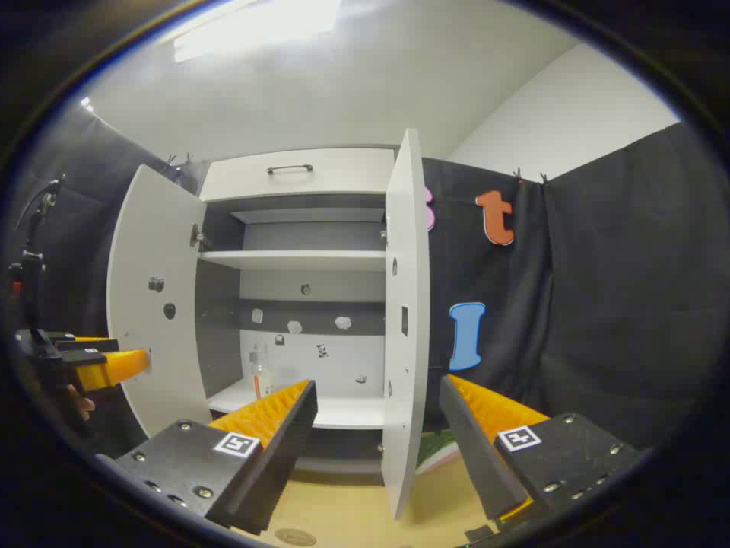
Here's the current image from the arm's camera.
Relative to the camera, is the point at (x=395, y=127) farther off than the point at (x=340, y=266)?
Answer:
yes
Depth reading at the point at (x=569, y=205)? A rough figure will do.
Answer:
approximately 31 in
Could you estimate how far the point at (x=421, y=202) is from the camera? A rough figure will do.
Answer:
approximately 10 in
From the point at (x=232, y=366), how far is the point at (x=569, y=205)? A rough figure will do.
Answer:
approximately 61 in
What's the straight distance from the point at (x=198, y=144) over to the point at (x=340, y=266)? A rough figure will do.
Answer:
approximately 98 in
